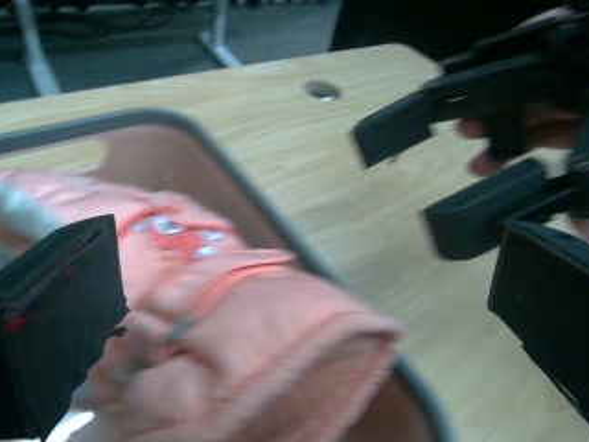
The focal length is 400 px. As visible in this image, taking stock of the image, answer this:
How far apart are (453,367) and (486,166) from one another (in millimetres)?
147

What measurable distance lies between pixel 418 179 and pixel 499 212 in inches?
12.01

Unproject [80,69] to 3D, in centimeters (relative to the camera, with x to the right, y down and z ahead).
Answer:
(-84.3, -59.7, 151.1)

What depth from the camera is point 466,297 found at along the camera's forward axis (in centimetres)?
33.0

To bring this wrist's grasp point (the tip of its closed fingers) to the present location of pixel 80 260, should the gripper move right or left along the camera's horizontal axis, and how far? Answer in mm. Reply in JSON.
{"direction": "left", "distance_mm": 41}

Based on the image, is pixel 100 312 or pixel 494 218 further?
pixel 494 218

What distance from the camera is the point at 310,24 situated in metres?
2.262

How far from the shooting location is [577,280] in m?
0.072

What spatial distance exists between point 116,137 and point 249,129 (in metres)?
0.186

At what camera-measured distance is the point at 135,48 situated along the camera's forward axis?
1696mm

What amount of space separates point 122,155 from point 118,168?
11 mm

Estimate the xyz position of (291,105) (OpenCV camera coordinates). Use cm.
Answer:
(-0.4, -13.7, 47.8)

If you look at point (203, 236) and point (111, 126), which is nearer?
point (203, 236)

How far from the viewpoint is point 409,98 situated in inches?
7.87

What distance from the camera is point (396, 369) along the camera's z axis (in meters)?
0.176

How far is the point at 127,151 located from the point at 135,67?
1549mm

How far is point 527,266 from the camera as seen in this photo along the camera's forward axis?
0.084 m

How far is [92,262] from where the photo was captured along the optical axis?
7.4 cm

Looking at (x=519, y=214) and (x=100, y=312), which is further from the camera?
(x=519, y=214)

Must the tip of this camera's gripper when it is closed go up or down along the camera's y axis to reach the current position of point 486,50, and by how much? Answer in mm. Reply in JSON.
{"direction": "up", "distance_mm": 91}

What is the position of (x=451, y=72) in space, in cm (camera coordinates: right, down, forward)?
(8.1, -7.6, 21.1)

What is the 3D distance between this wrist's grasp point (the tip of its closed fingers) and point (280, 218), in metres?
0.109

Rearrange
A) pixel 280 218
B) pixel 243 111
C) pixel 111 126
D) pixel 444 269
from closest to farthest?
1. pixel 280 218
2. pixel 111 126
3. pixel 444 269
4. pixel 243 111

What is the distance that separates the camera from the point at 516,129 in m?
0.202

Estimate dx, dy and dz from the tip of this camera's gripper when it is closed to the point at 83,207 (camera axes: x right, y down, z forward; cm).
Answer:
(-10.1, -1.4, 6.8)

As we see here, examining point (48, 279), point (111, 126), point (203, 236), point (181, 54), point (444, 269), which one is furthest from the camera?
point (181, 54)

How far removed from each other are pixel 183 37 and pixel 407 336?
1.922 m
